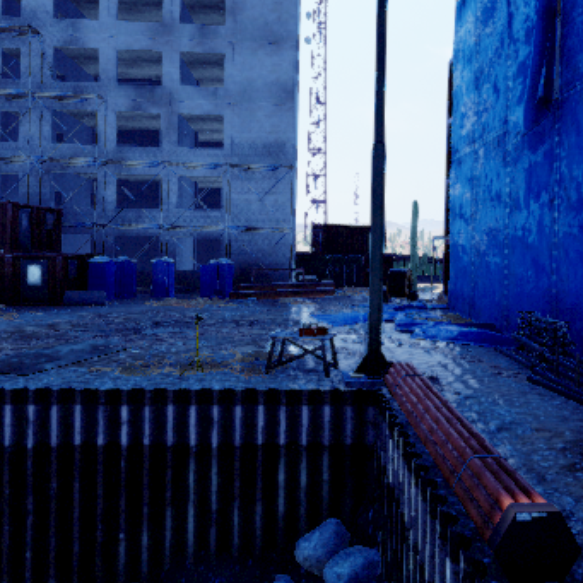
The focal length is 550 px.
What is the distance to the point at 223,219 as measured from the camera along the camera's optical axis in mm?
35986

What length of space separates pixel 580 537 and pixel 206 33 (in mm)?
35947

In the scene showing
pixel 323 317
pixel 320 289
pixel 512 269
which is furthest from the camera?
pixel 320 289

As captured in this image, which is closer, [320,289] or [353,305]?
[353,305]

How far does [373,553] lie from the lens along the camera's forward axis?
11.6 m

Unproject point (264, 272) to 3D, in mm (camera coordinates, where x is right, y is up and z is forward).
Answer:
(-1645, 1385, 36247)

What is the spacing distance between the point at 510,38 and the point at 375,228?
452 inches

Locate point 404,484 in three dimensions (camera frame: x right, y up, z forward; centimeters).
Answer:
(196, -324, 942)

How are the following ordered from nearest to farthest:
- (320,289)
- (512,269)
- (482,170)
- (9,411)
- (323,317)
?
(9,411) → (512,269) → (482,170) → (323,317) → (320,289)

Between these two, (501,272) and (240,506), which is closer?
(240,506)

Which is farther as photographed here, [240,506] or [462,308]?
[462,308]

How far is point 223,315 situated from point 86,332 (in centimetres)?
688

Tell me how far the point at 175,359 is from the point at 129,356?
1.46 metres

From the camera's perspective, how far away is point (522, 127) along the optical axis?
57.1ft

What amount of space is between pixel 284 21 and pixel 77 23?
13231 millimetres

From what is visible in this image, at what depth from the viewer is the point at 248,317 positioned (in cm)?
2549

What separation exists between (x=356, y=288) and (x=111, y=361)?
28.4 metres

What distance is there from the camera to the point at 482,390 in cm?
1256

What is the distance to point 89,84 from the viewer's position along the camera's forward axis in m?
35.4

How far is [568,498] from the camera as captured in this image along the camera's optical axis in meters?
7.03

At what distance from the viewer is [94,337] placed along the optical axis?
1948 centimetres

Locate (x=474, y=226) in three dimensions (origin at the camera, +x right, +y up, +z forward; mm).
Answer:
(8372, 3016, 24076)

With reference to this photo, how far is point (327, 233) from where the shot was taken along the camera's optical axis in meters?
45.0
